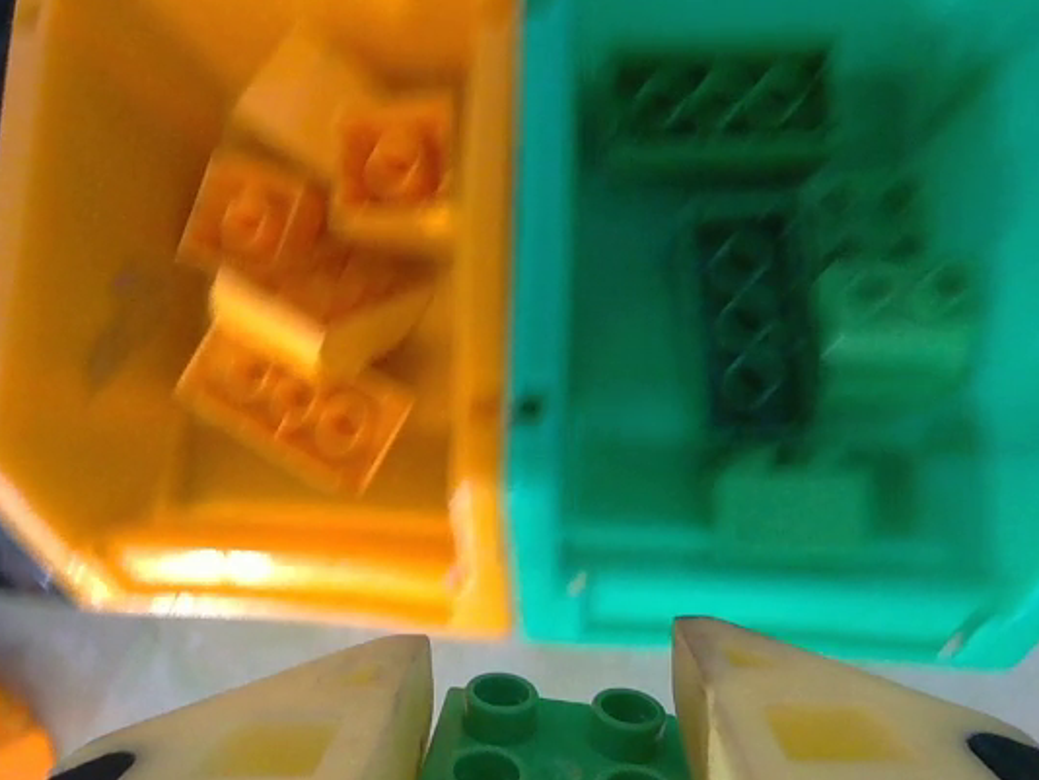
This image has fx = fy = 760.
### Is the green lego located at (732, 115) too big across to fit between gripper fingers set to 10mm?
Yes

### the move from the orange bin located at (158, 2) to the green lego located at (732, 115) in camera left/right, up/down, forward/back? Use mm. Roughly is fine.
158mm to the right, 28mm down, 10mm forward

